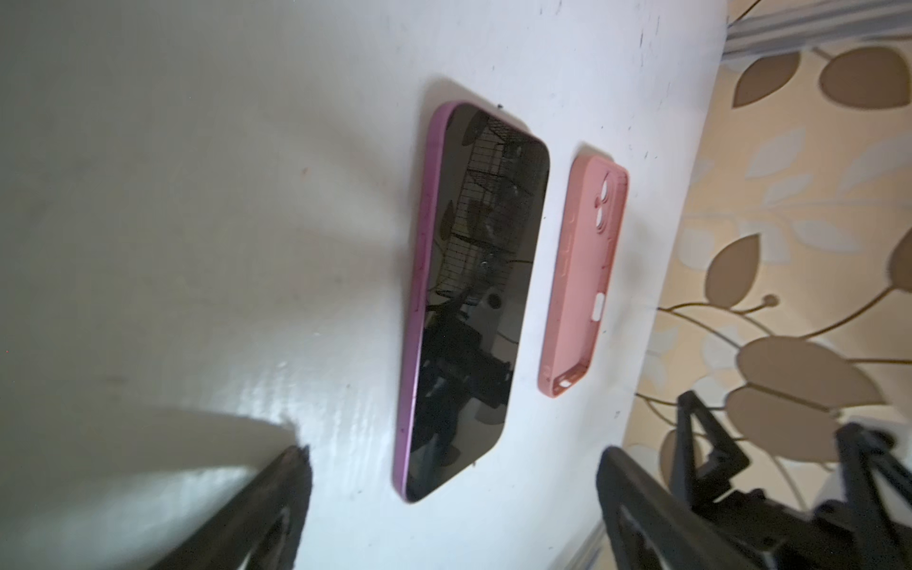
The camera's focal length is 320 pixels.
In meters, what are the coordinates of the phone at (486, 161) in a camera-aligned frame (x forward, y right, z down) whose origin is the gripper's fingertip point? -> (0.031, 0.012, -0.096)
